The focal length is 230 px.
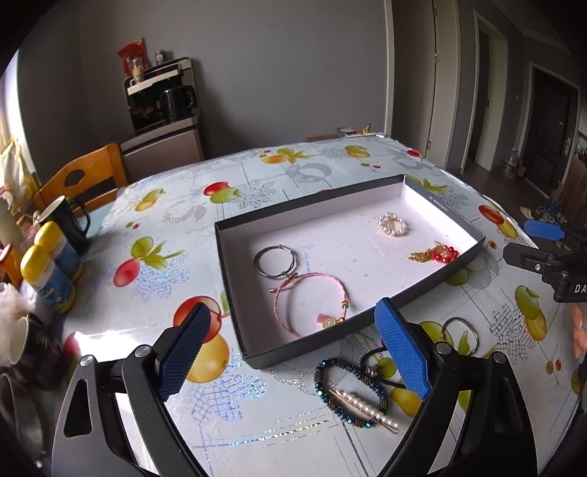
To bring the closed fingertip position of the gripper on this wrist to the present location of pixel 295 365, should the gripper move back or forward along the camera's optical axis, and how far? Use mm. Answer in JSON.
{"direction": "forward", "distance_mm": 43}

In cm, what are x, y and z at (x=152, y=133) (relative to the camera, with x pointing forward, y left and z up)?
(78.3, 63.7, 49.2)

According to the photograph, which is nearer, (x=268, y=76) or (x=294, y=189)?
(x=294, y=189)

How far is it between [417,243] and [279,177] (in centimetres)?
27.8

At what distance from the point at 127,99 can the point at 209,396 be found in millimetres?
1411

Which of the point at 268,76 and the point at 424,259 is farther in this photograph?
the point at 268,76

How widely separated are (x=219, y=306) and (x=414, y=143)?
2530mm

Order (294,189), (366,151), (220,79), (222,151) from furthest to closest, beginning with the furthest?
(222,151), (220,79), (366,151), (294,189)

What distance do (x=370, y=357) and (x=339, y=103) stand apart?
1.534m

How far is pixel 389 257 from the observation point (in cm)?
25.0

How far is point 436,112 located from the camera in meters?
1.693

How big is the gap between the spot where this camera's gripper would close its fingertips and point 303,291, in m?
0.098

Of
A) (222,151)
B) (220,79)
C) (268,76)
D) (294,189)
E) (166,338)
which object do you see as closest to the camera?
(166,338)

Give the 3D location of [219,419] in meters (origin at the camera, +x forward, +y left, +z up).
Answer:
(0.136, 0.061, -0.146)

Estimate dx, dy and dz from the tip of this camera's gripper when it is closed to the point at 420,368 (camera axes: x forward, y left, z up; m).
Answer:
(-0.068, -0.046, -0.011)

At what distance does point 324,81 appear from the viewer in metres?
1.160

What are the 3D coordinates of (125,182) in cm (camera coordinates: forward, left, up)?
(51.3, 49.5, 17.7)

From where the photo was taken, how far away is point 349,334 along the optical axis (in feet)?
0.623

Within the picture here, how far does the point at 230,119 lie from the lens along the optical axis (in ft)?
3.860

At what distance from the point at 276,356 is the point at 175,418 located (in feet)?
0.378

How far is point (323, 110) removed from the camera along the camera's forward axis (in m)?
1.297

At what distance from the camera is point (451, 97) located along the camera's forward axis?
4.675 ft

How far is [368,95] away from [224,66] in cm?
98.0

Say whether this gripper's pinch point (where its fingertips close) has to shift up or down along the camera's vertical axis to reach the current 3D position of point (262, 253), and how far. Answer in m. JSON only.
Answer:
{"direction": "up", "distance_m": 0.022}

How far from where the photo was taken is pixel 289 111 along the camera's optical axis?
4.090 ft

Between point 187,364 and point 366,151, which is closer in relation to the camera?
point 187,364

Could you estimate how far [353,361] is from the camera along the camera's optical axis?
17.1 centimetres
